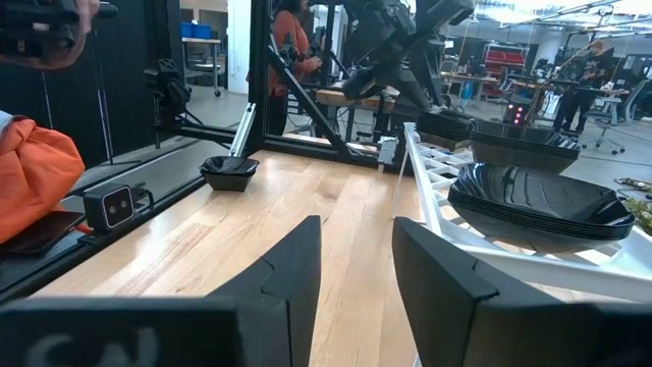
How much distance separates the camera from pixel (159, 193) in centimeters? Return JSON.

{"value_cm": 51.7}

Depth to pixel (610, 140), please. In centimeters, please. Return JSON.

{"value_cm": 400.5}

Between pixel (47, 290) and pixel (165, 84), which is further from where the shot was taken? Return JSON.

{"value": "pixel (165, 84)"}

how far is it pixel (165, 84) to pixel (610, 140)
In centimeters, please. Return JSON.

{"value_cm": 503.0}

